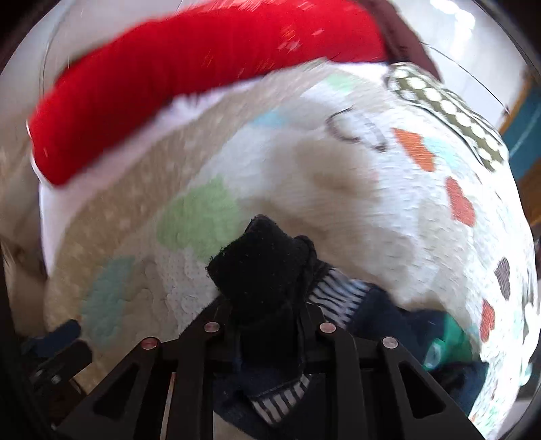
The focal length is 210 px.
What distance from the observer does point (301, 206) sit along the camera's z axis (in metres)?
0.199

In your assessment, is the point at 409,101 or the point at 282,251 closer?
the point at 282,251

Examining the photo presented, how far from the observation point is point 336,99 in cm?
31.2

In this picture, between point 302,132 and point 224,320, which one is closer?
point 224,320

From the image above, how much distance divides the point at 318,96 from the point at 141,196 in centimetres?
33.1

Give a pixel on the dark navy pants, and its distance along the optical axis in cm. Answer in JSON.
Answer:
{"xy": [263, 257], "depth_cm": 9.3}

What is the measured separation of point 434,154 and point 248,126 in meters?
0.322

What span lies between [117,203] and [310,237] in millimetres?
209

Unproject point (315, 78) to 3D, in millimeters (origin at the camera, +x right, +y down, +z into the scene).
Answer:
(105, -331, 346)

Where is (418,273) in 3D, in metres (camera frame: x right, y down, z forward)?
(0.157, 0.041, 0.170)

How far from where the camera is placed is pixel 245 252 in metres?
0.094

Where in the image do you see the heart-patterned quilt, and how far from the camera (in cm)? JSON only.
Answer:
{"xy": [338, 190], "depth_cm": 21.0}

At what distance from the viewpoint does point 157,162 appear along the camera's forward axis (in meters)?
0.218

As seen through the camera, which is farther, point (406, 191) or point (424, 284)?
point (406, 191)

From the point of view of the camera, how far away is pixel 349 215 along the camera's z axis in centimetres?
19.7

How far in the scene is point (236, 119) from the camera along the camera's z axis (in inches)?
10.00

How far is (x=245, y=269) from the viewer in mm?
91

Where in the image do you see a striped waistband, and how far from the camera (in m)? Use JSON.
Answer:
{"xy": [338, 297], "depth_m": 0.136}

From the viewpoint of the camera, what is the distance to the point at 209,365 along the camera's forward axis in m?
0.061

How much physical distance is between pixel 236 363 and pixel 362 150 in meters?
0.279
